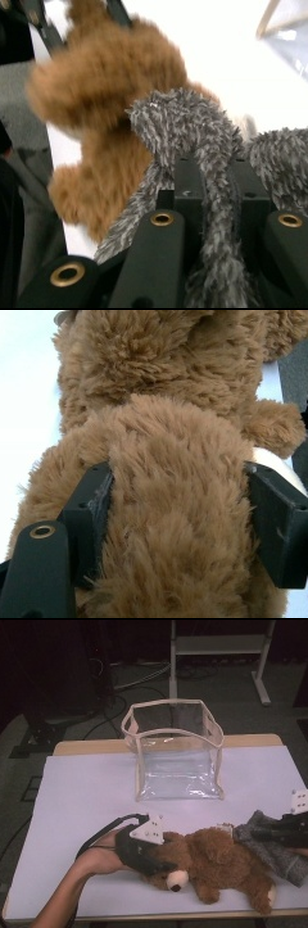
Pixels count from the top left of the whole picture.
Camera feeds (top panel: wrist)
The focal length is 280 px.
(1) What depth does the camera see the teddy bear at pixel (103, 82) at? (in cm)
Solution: 18.1 centimeters
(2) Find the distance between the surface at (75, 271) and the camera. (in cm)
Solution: 6.0 centimeters
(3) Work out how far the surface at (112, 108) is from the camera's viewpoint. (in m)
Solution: 0.187 meters
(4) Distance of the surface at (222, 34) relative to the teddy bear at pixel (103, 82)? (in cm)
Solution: 27.6 centimeters
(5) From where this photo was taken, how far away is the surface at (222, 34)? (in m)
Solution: 0.389 meters
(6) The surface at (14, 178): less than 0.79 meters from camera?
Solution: yes
